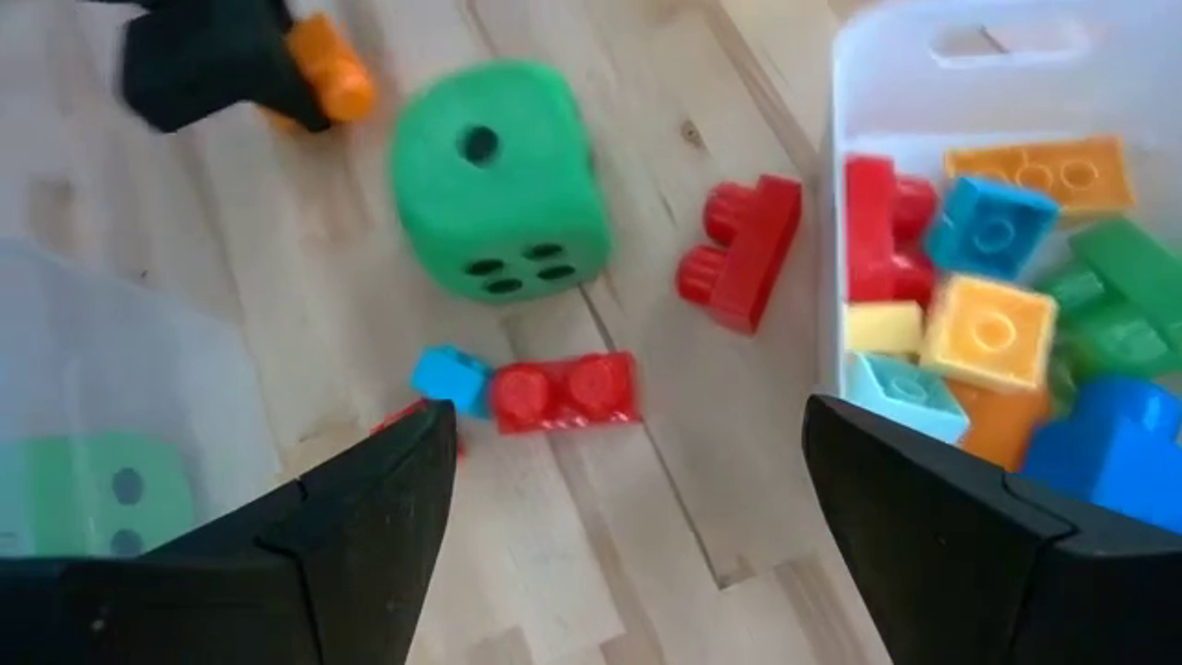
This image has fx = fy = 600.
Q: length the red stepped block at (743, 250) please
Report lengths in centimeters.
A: 6.5 centimeters
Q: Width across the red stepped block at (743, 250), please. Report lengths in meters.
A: 0.037 meters
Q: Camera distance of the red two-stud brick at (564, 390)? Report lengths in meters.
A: 0.253 meters
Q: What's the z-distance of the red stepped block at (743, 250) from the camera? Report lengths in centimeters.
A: 25.2 centimeters
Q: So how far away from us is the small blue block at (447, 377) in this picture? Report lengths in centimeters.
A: 26.6 centimeters
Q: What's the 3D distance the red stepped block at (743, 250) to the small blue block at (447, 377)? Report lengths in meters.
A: 0.139 meters
